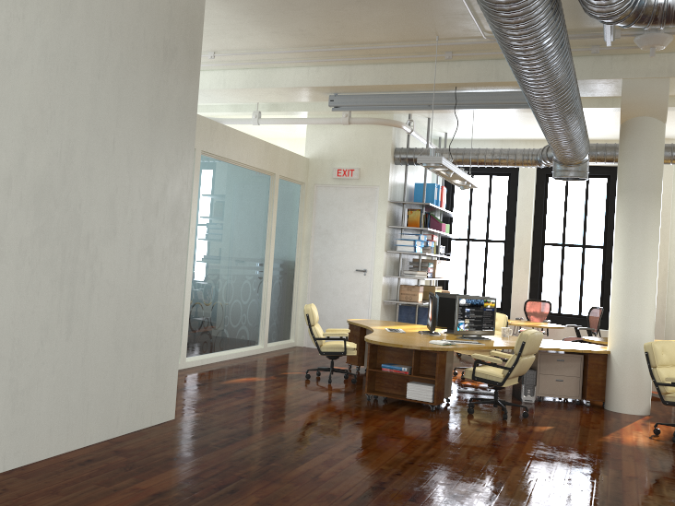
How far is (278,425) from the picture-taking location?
26.2 ft

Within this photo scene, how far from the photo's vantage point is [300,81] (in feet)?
39.3

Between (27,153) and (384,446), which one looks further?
(384,446)

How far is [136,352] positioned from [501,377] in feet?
14.4

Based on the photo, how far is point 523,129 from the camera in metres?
16.5

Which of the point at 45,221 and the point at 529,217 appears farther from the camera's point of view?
the point at 529,217

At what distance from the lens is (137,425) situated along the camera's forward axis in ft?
23.4

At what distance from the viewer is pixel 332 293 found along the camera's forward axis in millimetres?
15162

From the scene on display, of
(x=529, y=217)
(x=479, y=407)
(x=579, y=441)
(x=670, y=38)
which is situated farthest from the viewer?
(x=529, y=217)

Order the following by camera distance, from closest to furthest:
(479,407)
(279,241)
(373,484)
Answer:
(373,484) < (479,407) < (279,241)

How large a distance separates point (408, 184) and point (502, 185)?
8518mm

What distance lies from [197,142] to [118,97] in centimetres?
459

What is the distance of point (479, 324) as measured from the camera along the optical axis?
11.2 m

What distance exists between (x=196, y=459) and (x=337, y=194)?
9.30 metres

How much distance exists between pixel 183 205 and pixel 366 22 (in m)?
3.50

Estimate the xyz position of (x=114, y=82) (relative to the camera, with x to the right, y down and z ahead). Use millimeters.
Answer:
(-1799, -1385, 6419)

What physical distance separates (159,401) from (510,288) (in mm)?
11815

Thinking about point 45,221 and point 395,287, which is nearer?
point 45,221

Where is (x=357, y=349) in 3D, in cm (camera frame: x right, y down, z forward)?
(27, 145, 1253)

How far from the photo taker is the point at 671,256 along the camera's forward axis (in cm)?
1697

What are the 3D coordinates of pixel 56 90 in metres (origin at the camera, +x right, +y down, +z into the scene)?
(-2.04, -1.18, 5.71)

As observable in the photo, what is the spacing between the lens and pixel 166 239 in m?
7.39

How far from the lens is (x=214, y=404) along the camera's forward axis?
8.74 metres
